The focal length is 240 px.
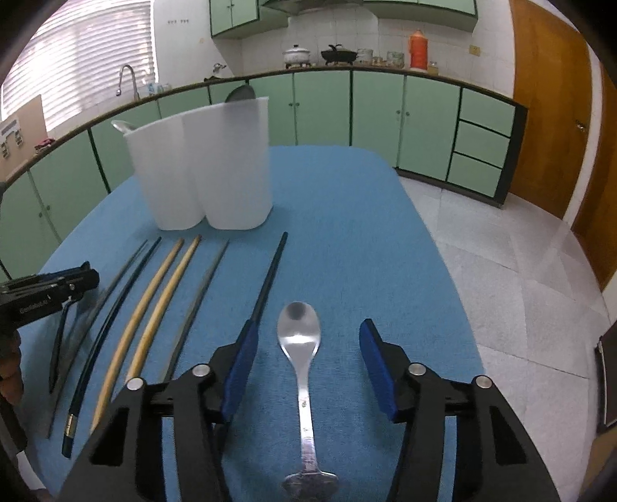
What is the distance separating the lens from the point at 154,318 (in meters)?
0.144

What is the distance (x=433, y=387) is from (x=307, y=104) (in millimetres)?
1914

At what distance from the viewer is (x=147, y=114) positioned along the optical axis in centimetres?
99.5

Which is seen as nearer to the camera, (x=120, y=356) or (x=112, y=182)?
(x=120, y=356)

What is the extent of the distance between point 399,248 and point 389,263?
0.023 meters

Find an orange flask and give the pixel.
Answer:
(418, 50)

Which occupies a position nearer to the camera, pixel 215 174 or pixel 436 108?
pixel 215 174

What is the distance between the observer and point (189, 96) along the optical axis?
120.2 cm

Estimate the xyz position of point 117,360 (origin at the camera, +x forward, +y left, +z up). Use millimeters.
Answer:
(117, 136, -69)

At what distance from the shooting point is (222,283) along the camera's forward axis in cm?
17.6

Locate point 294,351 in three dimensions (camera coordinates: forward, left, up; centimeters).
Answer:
(13.2, 0.8, -5.2)

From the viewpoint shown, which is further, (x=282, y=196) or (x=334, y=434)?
(x=282, y=196)

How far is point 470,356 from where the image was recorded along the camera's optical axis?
0.394 feet

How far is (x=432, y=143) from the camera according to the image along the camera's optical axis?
1.266 m

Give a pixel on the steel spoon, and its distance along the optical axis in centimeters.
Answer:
[299,328], 14.0 centimeters

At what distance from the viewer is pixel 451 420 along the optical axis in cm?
9.3

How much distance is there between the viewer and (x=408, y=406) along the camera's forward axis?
6.2 cm

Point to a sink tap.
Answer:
[134,80]

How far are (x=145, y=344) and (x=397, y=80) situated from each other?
1692mm

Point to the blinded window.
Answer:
(80, 50)

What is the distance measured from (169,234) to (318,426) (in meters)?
0.237
